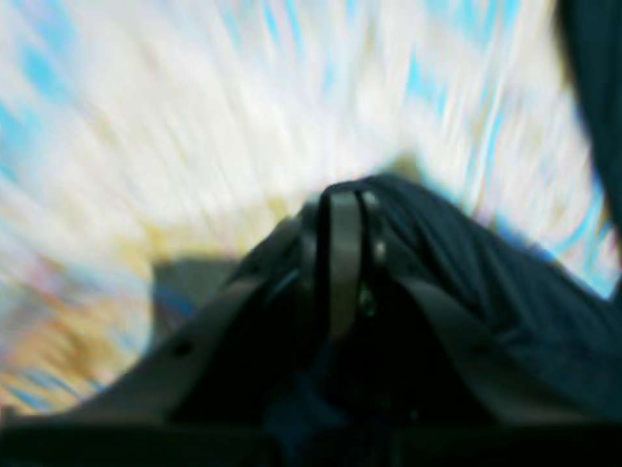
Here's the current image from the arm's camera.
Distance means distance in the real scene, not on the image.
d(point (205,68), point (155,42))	0.8 in.
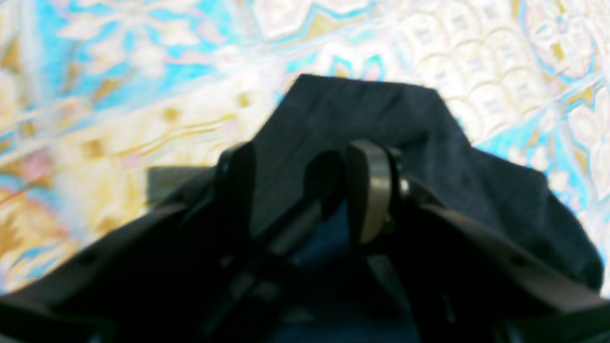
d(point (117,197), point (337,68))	4.9 in.
